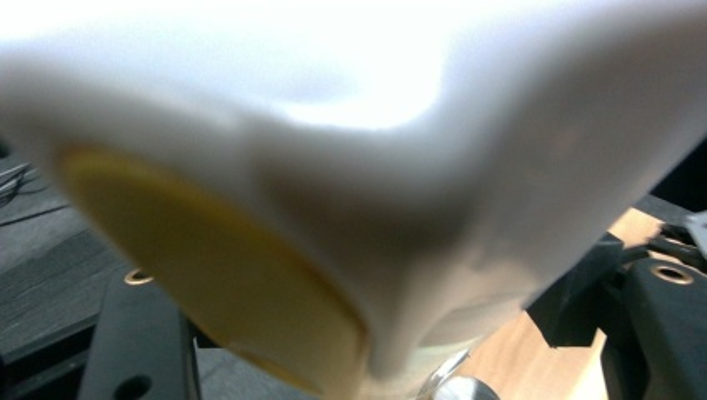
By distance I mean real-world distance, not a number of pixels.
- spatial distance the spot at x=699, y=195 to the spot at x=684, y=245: 12.1 centimeters
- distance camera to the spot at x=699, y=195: 51.3 centimeters
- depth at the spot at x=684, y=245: 44.8 centimeters
